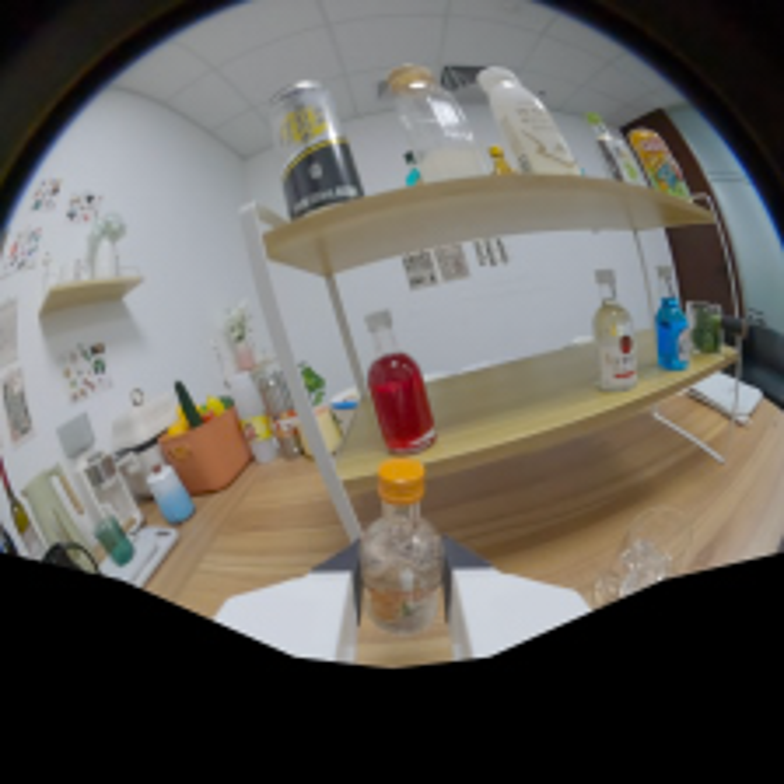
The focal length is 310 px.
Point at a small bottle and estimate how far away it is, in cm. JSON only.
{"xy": [400, 554], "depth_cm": 10.2}
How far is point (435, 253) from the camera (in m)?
1.828
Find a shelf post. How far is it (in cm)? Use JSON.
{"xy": [250, 225], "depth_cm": 15.0}
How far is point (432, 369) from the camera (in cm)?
204.9
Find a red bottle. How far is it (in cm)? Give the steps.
Position in the image: (397, 386)
Edges: (373, 389), (420, 376)
Span in pixels = √((420 − 373)² + (389 − 376)²) = 49 px
Physical span ≈ 3.2 cm
Distance = focal length × physical span / span in pixels = 310 × 3.2 / 49 = 20.2 cm
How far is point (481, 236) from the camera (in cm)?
31.0
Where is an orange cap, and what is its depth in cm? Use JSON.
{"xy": [400, 481], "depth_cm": 9.5}
